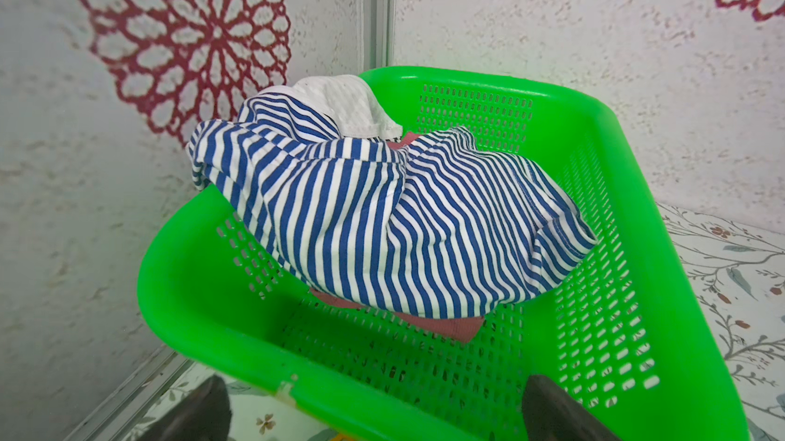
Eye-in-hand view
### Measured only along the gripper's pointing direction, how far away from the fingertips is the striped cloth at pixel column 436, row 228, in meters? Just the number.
0.085

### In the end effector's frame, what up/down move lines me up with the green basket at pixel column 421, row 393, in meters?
down: 0.097

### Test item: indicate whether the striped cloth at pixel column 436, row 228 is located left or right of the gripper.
right

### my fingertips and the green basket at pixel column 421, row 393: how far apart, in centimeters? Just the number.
12.1

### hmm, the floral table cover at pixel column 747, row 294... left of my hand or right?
right

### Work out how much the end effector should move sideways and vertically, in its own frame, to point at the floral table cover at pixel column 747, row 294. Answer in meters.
right: 0.310 and down: 0.086

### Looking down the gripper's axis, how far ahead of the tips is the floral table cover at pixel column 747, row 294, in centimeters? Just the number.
14.3

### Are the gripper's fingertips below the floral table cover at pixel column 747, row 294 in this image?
yes

